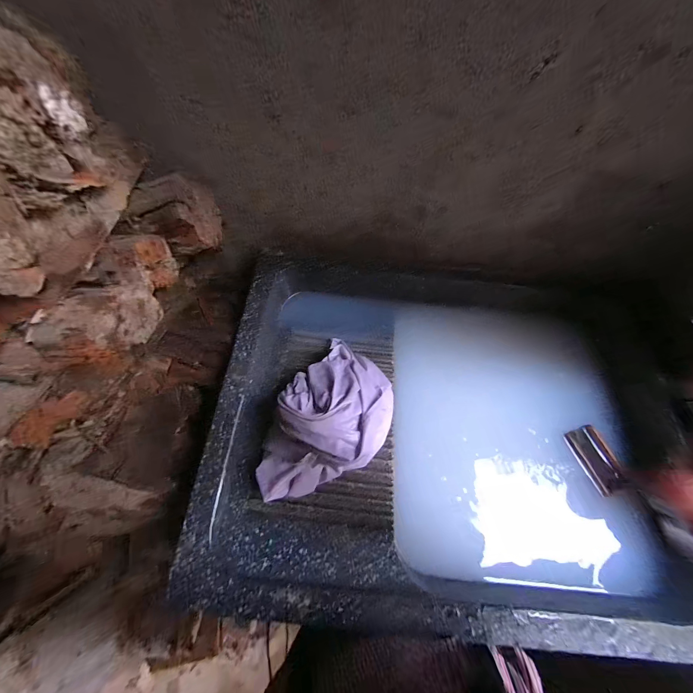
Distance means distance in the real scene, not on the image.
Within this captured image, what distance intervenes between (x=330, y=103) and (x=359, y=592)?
620 millimetres

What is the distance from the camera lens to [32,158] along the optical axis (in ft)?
0.814

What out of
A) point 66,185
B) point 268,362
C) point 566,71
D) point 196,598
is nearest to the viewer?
point 66,185

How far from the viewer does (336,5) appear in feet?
0.929

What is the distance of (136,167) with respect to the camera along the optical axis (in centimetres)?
41.0

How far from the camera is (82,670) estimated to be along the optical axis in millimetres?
648

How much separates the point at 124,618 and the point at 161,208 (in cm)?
93.3

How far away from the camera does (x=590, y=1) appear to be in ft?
0.901

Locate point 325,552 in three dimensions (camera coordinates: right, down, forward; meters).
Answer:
(-0.029, 0.287, 0.407)

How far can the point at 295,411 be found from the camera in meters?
0.415

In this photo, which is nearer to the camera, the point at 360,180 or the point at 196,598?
the point at 196,598

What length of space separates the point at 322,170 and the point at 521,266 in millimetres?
407

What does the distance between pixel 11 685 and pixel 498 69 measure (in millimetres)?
1324

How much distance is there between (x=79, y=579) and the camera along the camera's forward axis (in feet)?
2.172

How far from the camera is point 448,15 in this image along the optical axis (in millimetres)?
286

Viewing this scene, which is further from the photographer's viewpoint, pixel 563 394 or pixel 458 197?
pixel 563 394

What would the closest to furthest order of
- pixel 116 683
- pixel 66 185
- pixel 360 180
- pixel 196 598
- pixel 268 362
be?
pixel 66 185 → pixel 196 598 → pixel 360 180 → pixel 268 362 → pixel 116 683

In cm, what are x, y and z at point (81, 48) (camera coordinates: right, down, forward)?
(-29.7, -33.3, 32.6)

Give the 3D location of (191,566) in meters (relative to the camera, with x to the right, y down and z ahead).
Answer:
(-0.200, 0.284, 0.378)

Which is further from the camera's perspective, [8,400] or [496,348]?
[496,348]

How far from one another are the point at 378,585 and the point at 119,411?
451 millimetres

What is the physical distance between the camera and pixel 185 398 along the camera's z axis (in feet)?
1.790

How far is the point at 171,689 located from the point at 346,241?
55.19 inches
